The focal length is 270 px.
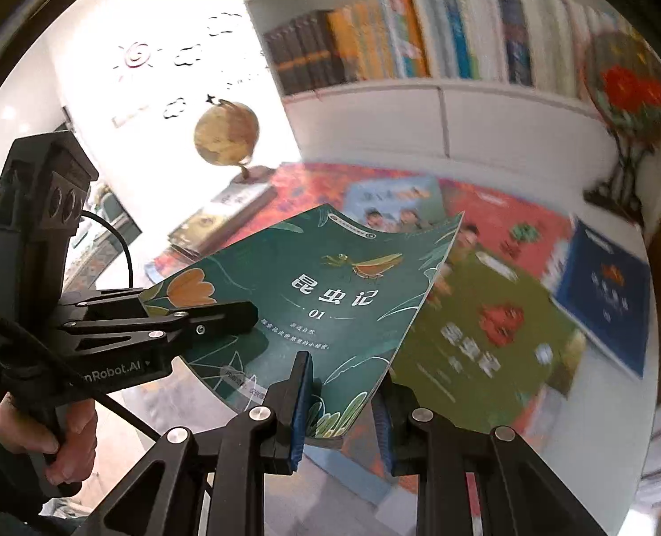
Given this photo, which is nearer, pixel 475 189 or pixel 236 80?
pixel 475 189

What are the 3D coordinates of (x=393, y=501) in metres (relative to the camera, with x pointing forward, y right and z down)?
(0.155, 0.050, 0.184)

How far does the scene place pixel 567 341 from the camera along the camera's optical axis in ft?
0.63

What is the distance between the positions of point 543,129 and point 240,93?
1902 mm

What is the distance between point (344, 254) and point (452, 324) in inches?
5.15

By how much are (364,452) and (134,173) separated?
5.970ft

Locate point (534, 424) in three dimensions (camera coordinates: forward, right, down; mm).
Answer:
(159, 177, 130)

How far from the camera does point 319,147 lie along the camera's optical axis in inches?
31.02

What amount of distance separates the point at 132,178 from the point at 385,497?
1.86m

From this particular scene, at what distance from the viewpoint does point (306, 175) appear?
0.61 metres

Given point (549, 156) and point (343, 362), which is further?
point (549, 156)

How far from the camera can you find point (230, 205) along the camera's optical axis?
545 mm

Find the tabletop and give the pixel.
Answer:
(601, 421)

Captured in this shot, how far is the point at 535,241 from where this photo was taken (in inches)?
11.35

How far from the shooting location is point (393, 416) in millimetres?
76

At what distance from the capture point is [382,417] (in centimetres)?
8.2

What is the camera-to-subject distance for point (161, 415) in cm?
26.7

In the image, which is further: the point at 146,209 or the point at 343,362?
the point at 146,209
